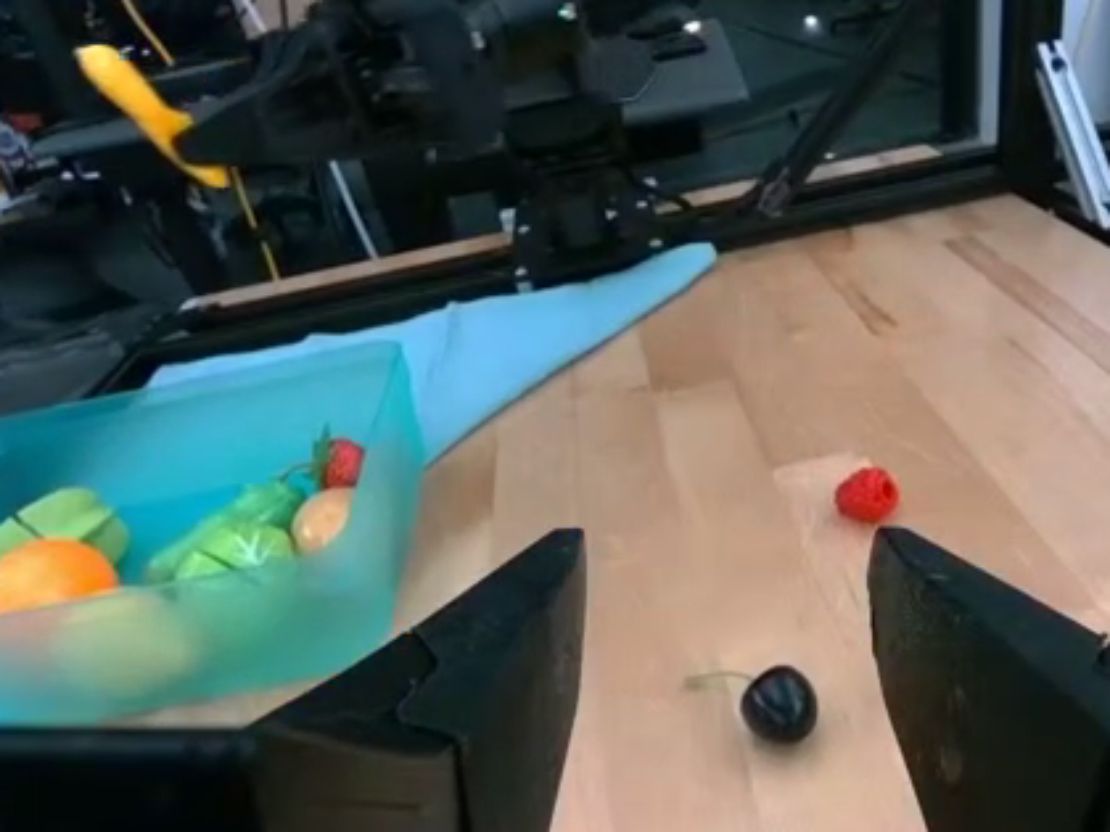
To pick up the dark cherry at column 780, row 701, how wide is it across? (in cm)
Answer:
2.3 cm
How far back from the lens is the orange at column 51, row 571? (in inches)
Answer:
That's 14.4 in.
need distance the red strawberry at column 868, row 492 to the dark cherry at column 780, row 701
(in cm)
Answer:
Roughly 11.8 cm in a straight line.
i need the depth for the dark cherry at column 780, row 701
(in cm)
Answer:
Approximately 27.9 cm.
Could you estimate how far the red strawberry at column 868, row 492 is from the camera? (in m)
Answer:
Around 0.367 m.
